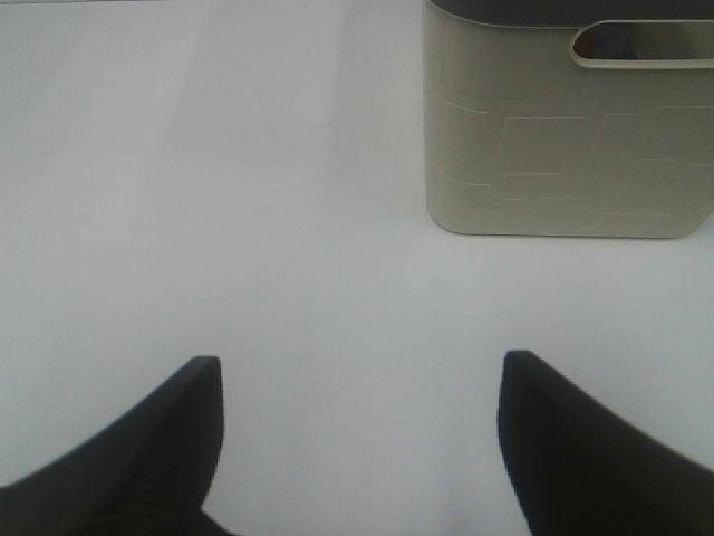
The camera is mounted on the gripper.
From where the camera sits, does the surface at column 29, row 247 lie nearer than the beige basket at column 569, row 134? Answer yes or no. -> No.
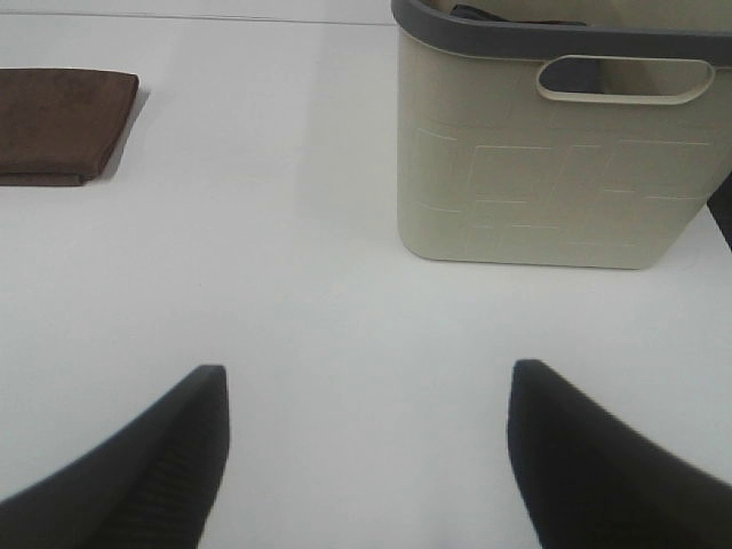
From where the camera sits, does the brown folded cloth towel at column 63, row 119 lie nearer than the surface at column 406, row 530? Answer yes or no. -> No.
